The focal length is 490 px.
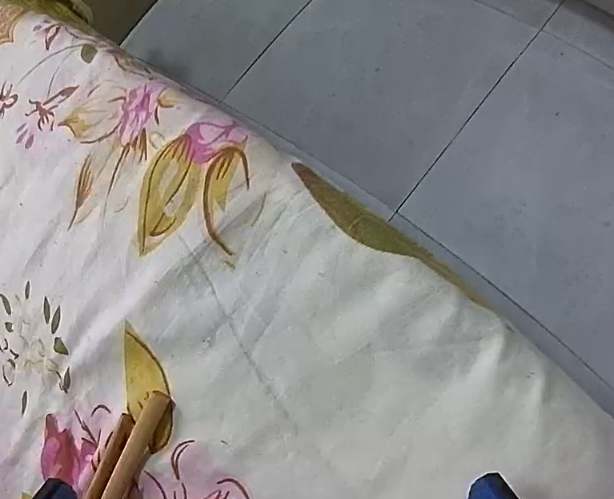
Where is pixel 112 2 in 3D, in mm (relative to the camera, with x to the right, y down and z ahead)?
(-377, -526, 869)

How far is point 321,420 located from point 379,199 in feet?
1.289

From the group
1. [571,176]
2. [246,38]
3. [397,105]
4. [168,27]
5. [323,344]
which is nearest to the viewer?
[323,344]

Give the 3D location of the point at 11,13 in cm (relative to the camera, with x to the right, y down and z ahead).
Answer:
(-26.1, -23.5, 36.1)

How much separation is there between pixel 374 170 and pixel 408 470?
43.0 cm

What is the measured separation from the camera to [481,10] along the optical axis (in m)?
0.541

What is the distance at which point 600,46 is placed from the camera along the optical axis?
470 millimetres

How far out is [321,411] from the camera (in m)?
0.152

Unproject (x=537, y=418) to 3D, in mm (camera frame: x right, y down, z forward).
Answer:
(67, 45, 125)

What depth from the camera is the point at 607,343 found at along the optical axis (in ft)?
1.289

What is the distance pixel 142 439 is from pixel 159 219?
0.091 m

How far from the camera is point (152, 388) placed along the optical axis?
182mm

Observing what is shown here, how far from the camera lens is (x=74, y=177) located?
0.240 meters

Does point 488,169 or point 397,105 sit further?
point 397,105

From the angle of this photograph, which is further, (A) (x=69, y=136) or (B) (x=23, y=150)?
(B) (x=23, y=150)

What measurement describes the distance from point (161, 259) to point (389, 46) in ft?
1.590

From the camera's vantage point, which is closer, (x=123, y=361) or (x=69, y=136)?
(x=123, y=361)

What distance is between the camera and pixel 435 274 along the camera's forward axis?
0.156m

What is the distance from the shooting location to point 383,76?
56.4 centimetres

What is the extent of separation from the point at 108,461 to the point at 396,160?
1.419ft

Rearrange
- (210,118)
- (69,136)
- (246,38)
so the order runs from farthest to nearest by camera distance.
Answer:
(246,38)
(69,136)
(210,118)

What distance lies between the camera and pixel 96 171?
234 millimetres

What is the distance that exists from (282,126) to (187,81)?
20.0 centimetres
